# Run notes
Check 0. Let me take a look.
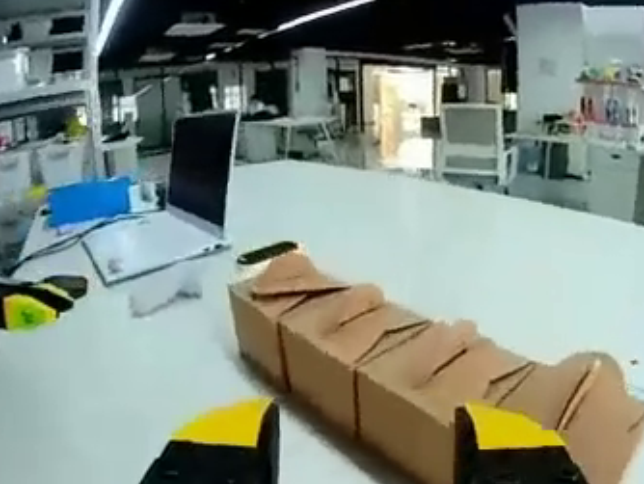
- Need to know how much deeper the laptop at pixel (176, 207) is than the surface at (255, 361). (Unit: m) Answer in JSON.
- {"answer_m": 0.502}
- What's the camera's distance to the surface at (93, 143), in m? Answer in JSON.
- {"answer_m": 1.851}
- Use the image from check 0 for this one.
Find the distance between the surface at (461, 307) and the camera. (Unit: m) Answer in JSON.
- {"answer_m": 0.505}
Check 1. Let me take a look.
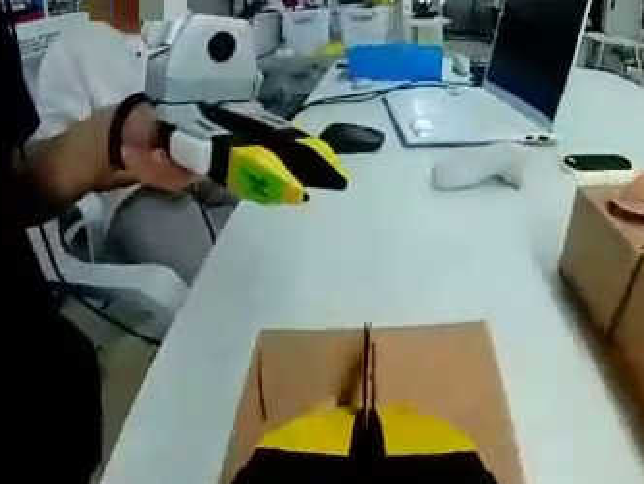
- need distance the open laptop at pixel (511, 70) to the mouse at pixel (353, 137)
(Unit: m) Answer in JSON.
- {"answer_m": 0.389}
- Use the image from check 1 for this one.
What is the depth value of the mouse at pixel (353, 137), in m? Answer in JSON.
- {"answer_m": 0.579}
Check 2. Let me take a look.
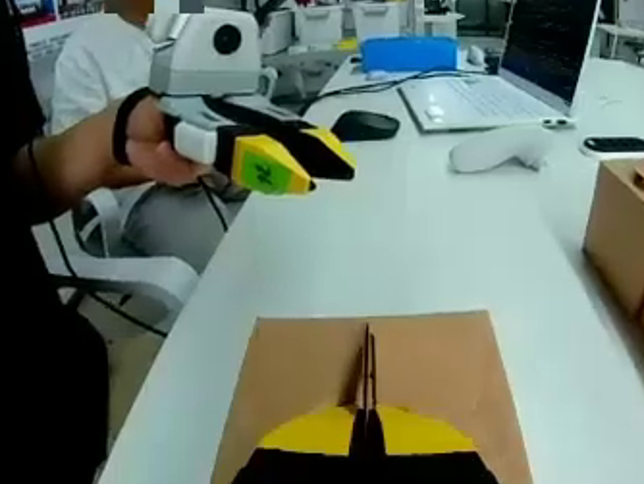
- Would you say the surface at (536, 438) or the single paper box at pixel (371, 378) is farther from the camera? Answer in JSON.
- {"answer": "surface at (536, 438)"}
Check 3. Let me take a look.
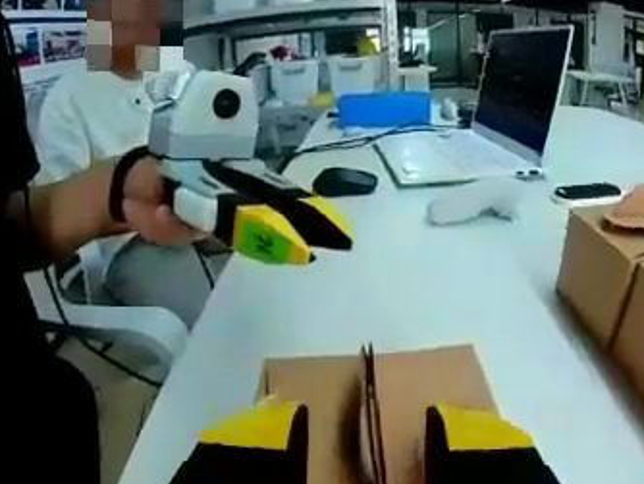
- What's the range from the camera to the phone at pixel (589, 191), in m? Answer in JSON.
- {"answer_m": 0.503}
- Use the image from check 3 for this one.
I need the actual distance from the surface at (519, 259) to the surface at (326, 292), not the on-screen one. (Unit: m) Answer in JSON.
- {"answer_m": 0.201}
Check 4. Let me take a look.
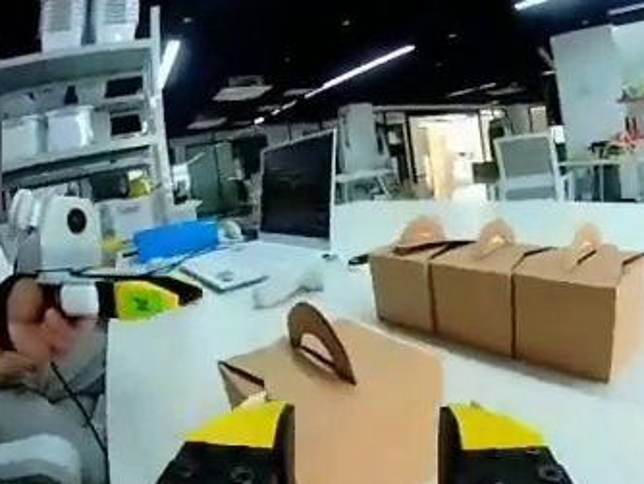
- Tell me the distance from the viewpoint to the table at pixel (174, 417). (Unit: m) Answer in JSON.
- {"answer_m": 0.319}
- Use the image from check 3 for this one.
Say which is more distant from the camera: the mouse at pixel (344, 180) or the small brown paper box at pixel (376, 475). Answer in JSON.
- {"answer": "mouse"}
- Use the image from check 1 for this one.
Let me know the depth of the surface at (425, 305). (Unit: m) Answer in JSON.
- {"answer_m": 0.303}
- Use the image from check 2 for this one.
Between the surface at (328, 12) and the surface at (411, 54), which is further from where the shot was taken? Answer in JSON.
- {"answer": "surface at (328, 12)"}
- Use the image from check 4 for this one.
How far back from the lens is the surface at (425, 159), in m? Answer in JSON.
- {"answer_m": 5.295}
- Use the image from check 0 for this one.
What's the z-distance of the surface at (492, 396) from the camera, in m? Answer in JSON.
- {"answer_m": 0.232}
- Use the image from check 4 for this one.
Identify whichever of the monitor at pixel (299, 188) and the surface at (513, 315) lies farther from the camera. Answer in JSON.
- {"answer": "monitor at pixel (299, 188)"}
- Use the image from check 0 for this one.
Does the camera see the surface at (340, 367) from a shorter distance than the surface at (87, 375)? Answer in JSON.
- {"answer": true}
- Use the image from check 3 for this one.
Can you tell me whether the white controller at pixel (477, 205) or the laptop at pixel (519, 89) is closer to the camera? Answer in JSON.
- {"answer": "white controller"}
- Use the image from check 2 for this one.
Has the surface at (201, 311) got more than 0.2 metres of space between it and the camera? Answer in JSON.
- {"answer": true}
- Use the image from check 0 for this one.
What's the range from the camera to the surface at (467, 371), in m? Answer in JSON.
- {"answer_m": 0.255}
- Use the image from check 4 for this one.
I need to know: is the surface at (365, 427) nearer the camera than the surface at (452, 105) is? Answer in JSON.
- {"answer": true}
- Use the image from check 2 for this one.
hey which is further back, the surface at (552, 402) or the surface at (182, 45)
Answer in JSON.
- {"answer": "surface at (182, 45)"}
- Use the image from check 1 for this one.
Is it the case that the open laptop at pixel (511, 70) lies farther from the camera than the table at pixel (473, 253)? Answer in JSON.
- {"answer": true}
